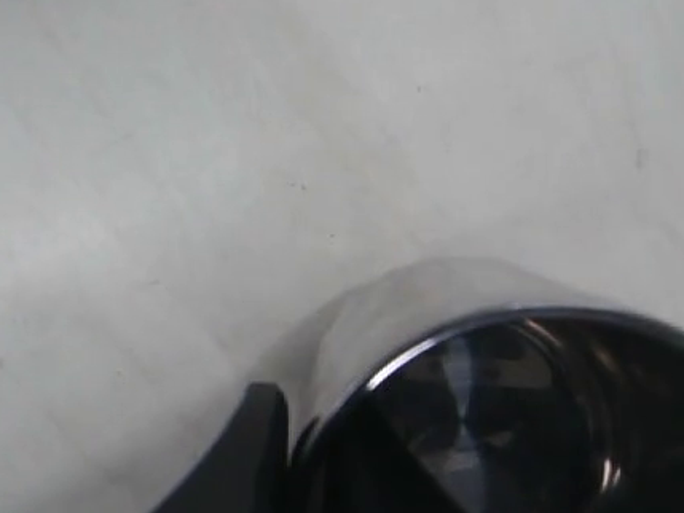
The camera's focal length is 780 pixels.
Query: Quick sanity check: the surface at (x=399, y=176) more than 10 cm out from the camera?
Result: Yes.
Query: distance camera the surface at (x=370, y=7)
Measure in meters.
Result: 0.194 m.
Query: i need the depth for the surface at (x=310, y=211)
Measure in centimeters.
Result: 18.6 cm.
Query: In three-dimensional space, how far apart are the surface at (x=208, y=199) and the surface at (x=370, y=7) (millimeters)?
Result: 63 mm.
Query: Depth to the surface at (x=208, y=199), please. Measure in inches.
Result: 7.0 in.
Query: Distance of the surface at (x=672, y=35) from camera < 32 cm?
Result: Yes.
